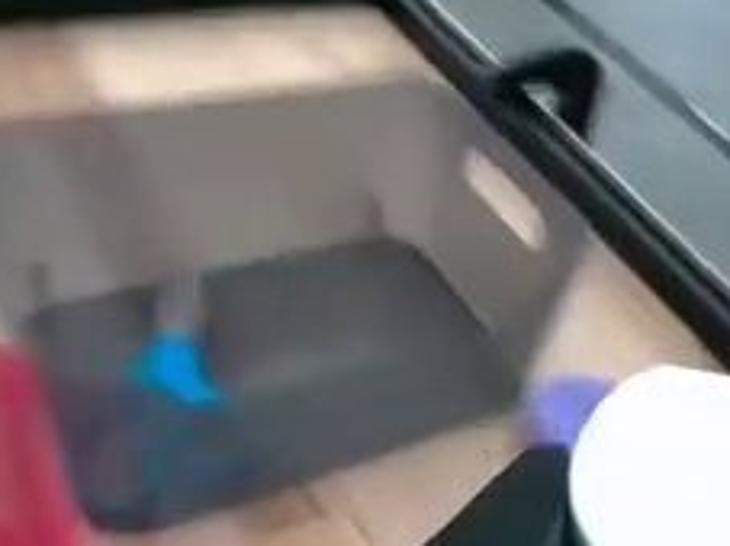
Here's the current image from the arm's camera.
Could you tell me how far apart the spot at (284, 325) and the spot at (644, 56) really are? A rough figure will do.
=> Straight line: 2505 mm.
Camera-to-spot at (284, 325) range? A rough figure will do.
=> It's about 453 mm away.
how far between the spot at (509, 104) and the spot at (712, 425)
A rough figure will do.
=> approx 517 mm
Which has the lower depth value, the spot at (712, 425) or the spot at (40, 11)?
=> Should be the spot at (712, 425).
Now find how far the spot at (355, 454) is from the spot at (40, 11). A rough figure will do.
=> I'd say 363 mm.
